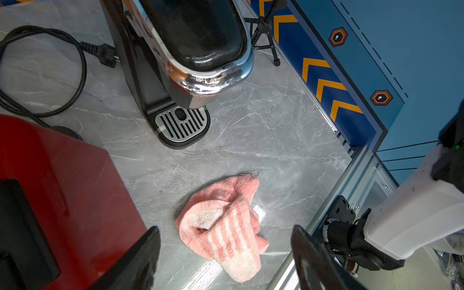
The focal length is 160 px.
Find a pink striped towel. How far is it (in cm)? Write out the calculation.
Position in the image: (216, 221)
Edge pixels: (181, 238), (259, 226)
Apparent span = √((259 − 181)² + (238 − 226)²) = 79 px
Physical span ≈ 15.2 cm
Depth = focal length × physical span ÷ apparent span = 160 × 15.2 ÷ 79 = 30.8 cm
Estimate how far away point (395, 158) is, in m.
0.501
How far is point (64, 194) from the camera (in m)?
0.143
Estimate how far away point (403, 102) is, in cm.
41.9
